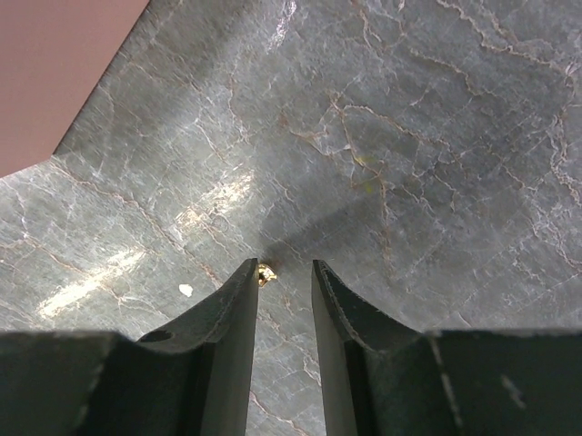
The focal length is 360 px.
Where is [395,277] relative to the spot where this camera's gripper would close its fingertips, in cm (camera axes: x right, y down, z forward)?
(4.9, 0.6, 1.1)

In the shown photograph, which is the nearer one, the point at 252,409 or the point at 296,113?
the point at 296,113

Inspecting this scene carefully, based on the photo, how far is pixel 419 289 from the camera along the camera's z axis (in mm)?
162

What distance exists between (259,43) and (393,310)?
12.8cm

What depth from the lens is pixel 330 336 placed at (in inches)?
3.58

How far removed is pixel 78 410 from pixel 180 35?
0.413ft

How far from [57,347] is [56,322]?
0.621 feet

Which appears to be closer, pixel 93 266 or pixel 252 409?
pixel 93 266

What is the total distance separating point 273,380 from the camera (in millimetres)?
194

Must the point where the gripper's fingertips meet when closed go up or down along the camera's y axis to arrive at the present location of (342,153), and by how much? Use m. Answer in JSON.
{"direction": "up", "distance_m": 0.046}

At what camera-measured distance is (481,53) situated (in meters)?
0.120

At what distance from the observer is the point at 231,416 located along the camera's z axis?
0.083 meters

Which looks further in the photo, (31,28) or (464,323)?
(464,323)

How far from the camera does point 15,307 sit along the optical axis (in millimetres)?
185

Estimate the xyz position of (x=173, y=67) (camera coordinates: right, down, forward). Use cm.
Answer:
(-4.3, -5.5, 12.9)

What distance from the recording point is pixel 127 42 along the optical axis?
12.7cm

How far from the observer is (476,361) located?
0.108ft

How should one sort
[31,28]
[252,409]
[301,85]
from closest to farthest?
1. [31,28]
2. [301,85]
3. [252,409]

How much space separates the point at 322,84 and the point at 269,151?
0.032m

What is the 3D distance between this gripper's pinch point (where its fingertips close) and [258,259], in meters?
0.018

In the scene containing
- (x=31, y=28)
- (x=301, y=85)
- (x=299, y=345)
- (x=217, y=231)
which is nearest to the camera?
(x=31, y=28)

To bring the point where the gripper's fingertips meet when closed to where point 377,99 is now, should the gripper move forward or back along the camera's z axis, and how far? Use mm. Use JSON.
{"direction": "back", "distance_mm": 20}

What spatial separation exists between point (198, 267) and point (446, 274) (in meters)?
0.112

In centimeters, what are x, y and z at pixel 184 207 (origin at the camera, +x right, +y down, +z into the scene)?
(-4.5, -0.5, 15.3)

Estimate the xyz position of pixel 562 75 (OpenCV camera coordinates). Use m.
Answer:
(0.094, -0.049, 0.121)

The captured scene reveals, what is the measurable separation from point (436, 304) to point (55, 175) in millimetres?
180

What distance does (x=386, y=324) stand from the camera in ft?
0.270
